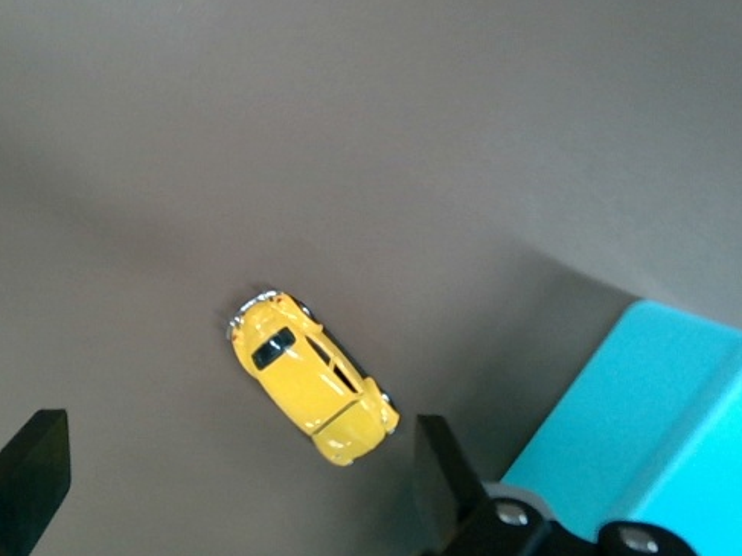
Of the blue bin at (x=671, y=424) and the car at (x=313, y=380), the shallower in depth is the blue bin.
